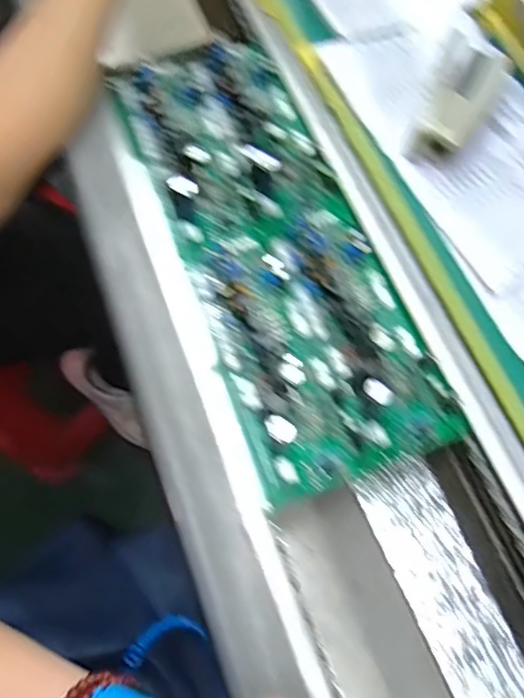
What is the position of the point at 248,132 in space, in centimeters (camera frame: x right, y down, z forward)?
(-1.0, -16.5, 43.2)

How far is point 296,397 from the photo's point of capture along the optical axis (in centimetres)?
33.3

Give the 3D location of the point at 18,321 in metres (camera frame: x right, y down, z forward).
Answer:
(-0.302, -0.034, 0.700)

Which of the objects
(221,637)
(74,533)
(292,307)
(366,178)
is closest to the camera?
(221,637)

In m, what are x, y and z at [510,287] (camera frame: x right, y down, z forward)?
(0.163, -0.040, 0.366)

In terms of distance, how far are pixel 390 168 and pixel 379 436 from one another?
198 mm

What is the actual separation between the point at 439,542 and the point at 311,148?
12.07 inches

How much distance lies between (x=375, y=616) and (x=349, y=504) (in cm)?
7.8

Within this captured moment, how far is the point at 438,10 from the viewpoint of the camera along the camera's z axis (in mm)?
469

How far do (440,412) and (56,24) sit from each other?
0.361 metres

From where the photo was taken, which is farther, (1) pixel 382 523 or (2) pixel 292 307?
(1) pixel 382 523

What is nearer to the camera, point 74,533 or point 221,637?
point 221,637

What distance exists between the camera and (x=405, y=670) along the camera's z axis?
383 millimetres

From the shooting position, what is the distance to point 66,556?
0.474m

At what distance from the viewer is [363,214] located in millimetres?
396

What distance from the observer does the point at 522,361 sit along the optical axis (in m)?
0.347

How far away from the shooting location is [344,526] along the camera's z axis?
413 millimetres

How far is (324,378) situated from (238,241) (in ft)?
0.373

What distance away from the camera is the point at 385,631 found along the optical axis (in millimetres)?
391

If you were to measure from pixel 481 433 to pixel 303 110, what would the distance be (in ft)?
0.900

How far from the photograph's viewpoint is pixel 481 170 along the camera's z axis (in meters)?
0.404

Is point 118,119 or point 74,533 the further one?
point 74,533

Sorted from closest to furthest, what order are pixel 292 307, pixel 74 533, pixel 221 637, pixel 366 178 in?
pixel 221 637
pixel 292 307
pixel 366 178
pixel 74 533
